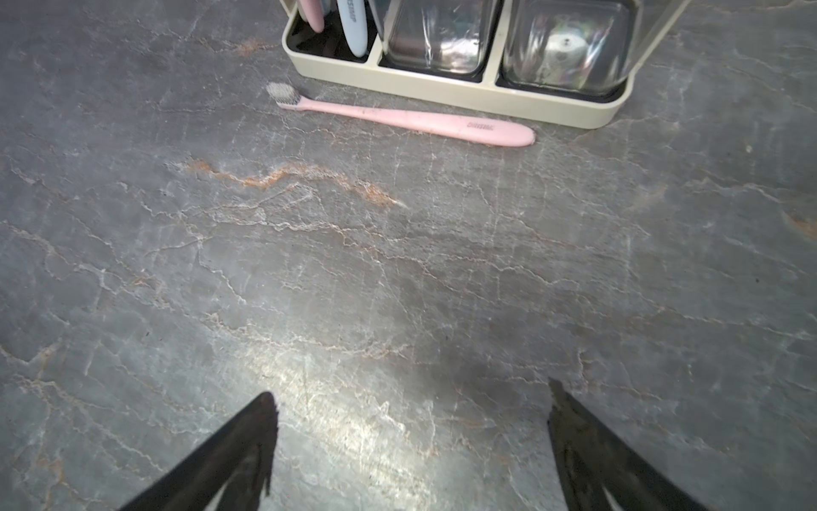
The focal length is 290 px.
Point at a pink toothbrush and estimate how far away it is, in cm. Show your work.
Pixel: (478, 130)
Edge pixels: (269, 94), (534, 139)
Apparent span = sqrt((534 - 269)**2 + (139 - 94)**2) = 269 px
Actual span ~ 18.1 cm
Depth = focal length * actual span / apparent span = 290 * 18.1 / 269 = 19.5 cm
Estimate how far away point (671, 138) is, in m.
0.171
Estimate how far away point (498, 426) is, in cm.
15.4
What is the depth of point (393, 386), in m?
0.166
